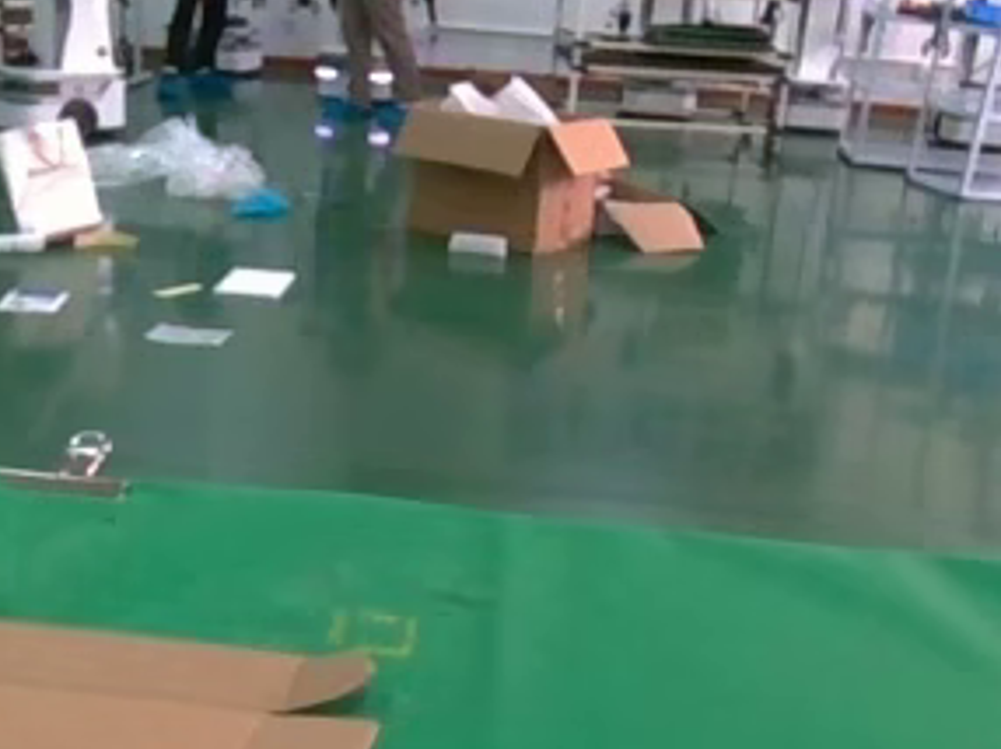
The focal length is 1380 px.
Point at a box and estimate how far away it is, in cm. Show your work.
Location: (509, 180)
Edge pixels: (415, 174), (597, 190)
Apparent size = √((597 - 415)² + (190 - 174)²) = 183 px
True size ≈ 55.7 cm
Distance = focal length × true size / apparent size = 1380 × 55.7 / 183 = 420.0 cm
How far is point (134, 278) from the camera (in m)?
3.659
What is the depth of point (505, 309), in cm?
362.3
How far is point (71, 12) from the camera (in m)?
4.738
